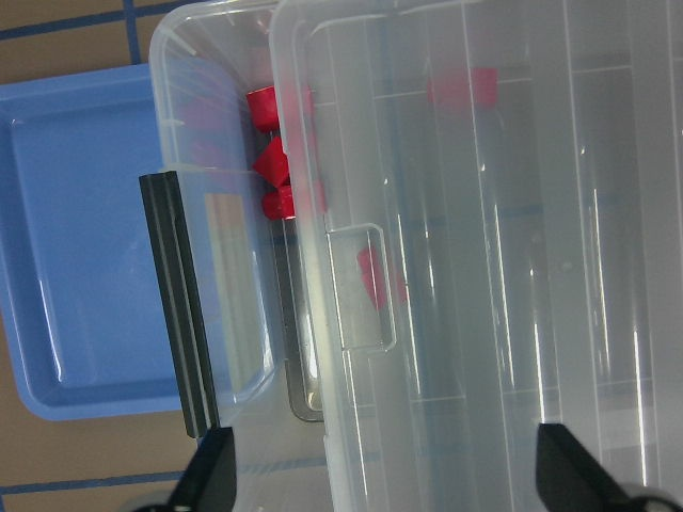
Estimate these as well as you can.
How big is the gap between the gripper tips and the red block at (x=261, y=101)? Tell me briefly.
roughly 35.6 cm

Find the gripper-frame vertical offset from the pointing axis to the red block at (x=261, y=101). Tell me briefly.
Move 16.4 cm up.

